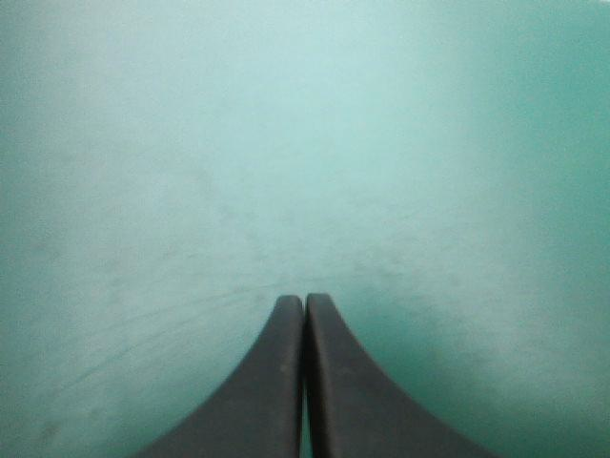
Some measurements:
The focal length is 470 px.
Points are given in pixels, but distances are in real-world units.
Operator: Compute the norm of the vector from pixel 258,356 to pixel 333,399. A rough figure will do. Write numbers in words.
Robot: nineteen millimetres
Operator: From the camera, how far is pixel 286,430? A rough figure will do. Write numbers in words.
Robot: sixty-four millimetres
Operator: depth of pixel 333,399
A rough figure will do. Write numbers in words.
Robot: seventy-three millimetres
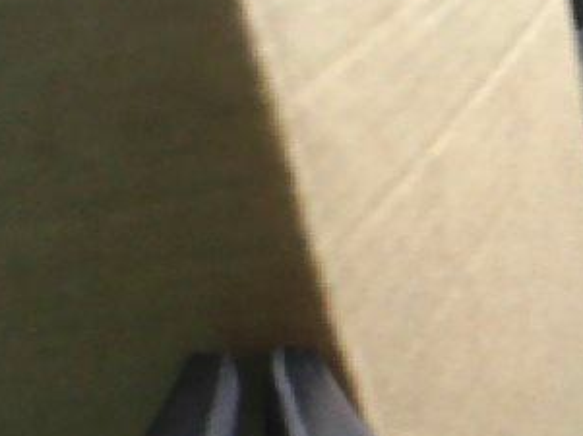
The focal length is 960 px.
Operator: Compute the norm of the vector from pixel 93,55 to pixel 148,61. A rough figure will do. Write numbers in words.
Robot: seven millimetres
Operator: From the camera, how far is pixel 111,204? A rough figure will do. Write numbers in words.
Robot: one hundred thirteen millimetres
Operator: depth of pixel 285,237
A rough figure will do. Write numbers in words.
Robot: one hundred ten millimetres
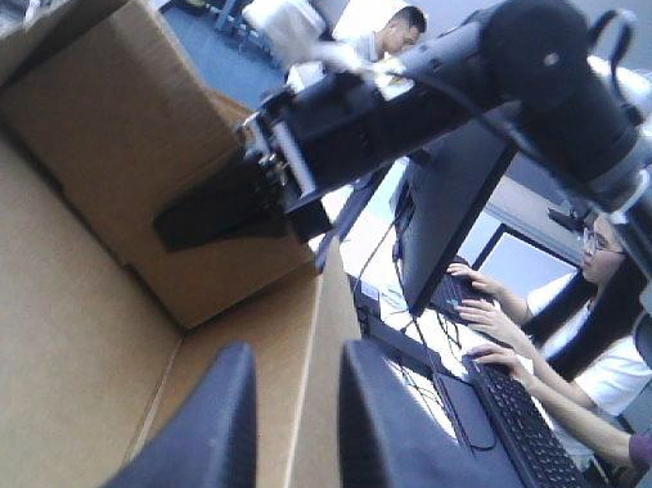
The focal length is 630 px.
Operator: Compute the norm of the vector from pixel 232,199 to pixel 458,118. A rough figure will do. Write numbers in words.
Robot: one hundred thirty-six millimetres
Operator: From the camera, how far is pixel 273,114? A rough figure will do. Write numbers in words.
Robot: three hundred forty-six millimetres
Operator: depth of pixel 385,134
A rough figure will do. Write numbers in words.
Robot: three hundred fifty-two millimetres
